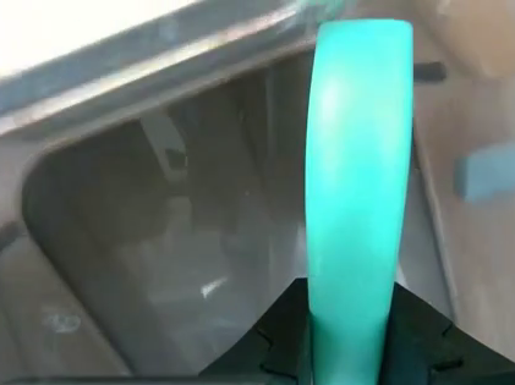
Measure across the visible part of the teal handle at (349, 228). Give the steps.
True span ≈ 1.7 cm
Opposite edges: (305, 226), (401, 231)
Apparent span = sqrt((401 - 305)^2 + (231 - 226)^2) = 96 px
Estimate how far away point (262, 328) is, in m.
0.074
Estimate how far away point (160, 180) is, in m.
0.121
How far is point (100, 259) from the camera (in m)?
0.127
